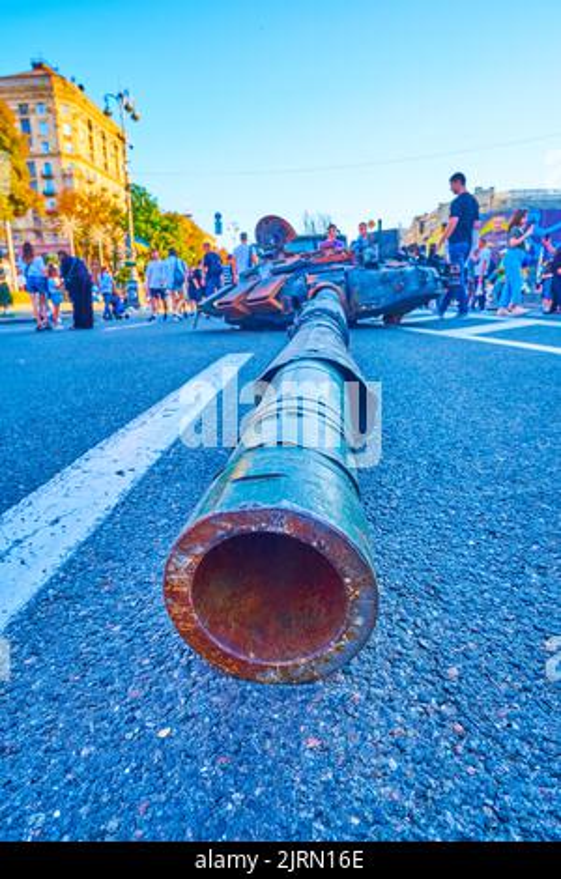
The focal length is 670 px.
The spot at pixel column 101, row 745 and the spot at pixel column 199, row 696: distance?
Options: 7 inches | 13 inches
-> 7 inches
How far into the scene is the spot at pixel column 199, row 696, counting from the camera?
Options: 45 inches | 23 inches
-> 45 inches
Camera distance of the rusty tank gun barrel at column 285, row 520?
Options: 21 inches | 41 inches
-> 41 inches
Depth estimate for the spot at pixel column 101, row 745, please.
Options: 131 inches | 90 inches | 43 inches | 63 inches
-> 43 inches
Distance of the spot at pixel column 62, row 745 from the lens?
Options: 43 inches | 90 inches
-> 43 inches
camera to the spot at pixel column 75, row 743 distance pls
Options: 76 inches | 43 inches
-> 43 inches
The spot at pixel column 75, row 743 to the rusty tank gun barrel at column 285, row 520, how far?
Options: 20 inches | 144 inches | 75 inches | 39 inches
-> 20 inches
